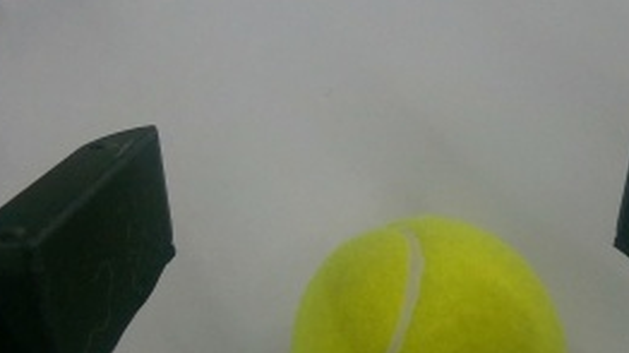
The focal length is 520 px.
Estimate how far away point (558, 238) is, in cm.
16.8
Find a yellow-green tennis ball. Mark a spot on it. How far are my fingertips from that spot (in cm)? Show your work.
Where the fingertips would meet: at (397, 200), depth ≈ 11.2 cm
Yellow-green tennis ball: at (430, 346), depth ≈ 10.1 cm
Forward = object depth - fingertip depth = 10.1 - 11.2 = -1.1 cm
Right of the fingertips ≈ 0.6 cm
Down from the fingertips ≈ 2.8 cm
Total distance = √(forward² + right² + down²) = √((-1.1)² + 0.6² + 2.8²) = 3.1 cm
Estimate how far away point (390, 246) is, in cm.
11.8
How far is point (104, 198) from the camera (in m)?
0.074
